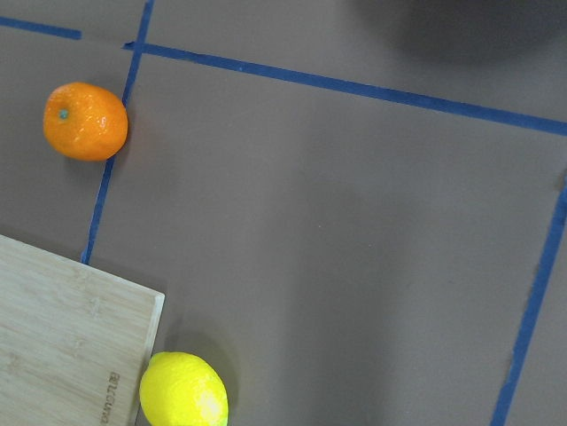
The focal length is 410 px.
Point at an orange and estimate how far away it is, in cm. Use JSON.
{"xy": [86, 121], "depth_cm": 36.5}
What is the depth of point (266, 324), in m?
0.377
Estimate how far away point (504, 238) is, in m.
0.328
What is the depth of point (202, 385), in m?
0.349
